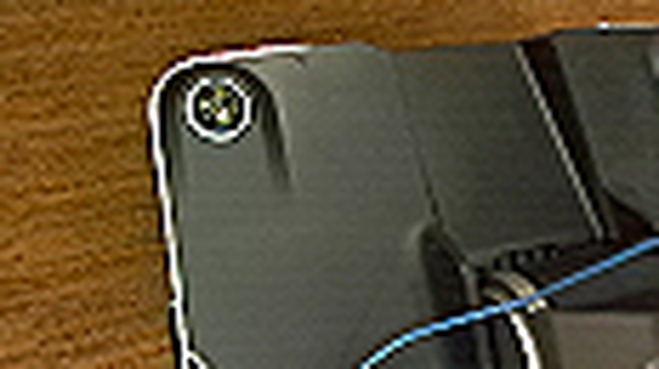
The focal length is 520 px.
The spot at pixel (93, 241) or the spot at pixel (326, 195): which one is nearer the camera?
Pretty sure it's the spot at pixel (326, 195).

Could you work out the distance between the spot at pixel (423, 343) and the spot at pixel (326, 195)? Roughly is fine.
Roughly 15 cm in a straight line.

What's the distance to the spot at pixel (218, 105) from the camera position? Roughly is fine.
Its depth is about 45 cm.

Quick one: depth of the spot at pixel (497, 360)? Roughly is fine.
The spot at pixel (497, 360) sits about 39 cm away.

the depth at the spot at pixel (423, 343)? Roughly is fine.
That's 42 cm.

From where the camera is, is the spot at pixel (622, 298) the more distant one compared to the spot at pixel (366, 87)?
no

